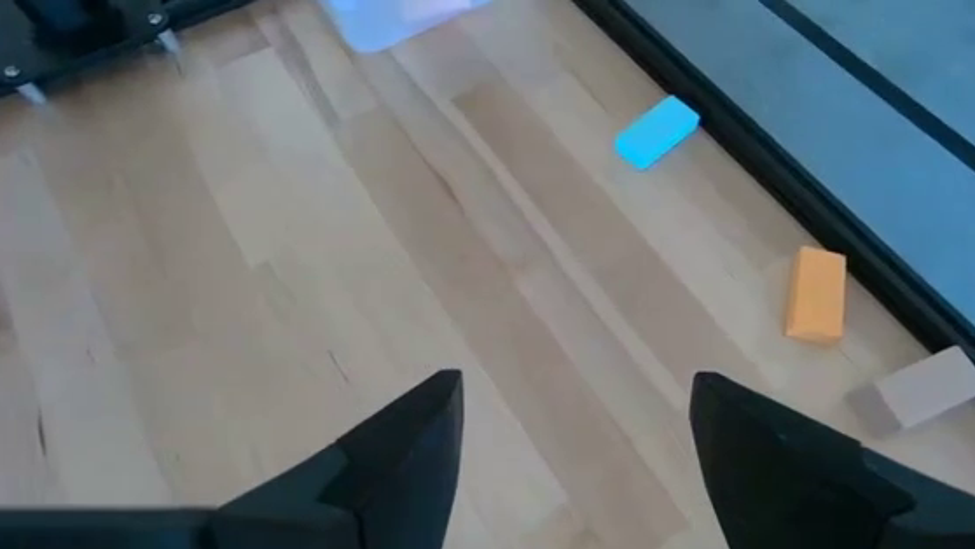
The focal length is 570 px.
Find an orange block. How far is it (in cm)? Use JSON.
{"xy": [818, 291], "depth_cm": 36.1}
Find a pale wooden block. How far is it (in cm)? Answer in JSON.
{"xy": [942, 382], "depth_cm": 31.9}
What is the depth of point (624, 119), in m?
0.437
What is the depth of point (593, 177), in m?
0.413
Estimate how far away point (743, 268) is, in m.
0.383
